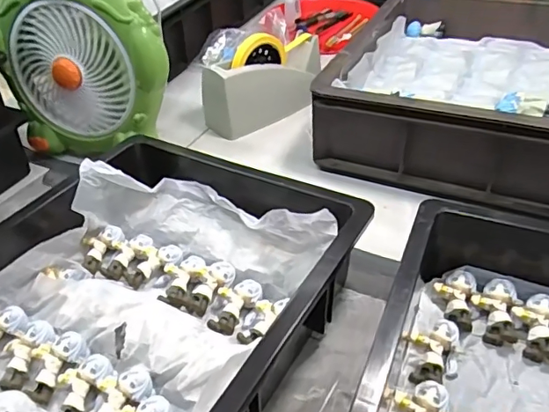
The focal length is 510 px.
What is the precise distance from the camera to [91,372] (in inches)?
16.42

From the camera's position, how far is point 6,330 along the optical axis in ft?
1.53

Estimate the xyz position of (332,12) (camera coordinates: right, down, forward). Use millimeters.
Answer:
(120, -404, 1074)

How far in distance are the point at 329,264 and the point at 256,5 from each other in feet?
2.83

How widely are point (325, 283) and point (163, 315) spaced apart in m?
0.16

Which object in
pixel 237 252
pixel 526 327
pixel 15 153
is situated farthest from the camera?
pixel 15 153

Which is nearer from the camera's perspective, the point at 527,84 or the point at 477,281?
the point at 477,281

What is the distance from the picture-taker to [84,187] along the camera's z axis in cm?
53.1

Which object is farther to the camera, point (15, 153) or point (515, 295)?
point (15, 153)

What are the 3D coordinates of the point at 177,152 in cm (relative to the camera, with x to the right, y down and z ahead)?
(-11.5, -6.3, 60.2)

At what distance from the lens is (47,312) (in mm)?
489

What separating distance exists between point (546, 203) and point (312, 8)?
0.69 metres

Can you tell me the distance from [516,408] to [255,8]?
3.145 feet

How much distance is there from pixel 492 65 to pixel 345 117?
10.67 inches

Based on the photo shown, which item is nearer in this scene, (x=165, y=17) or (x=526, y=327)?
(x=526, y=327)

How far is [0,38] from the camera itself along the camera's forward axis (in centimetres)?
64.4

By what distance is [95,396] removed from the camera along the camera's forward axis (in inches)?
16.68

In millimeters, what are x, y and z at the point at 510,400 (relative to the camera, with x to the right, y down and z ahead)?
(188, 154, 414)

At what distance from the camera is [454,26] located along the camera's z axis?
833 mm

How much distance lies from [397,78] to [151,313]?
48.7 cm

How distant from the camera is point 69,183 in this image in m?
0.53

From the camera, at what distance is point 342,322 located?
487mm

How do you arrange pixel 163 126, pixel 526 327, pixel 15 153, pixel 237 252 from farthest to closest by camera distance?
pixel 163 126
pixel 15 153
pixel 237 252
pixel 526 327
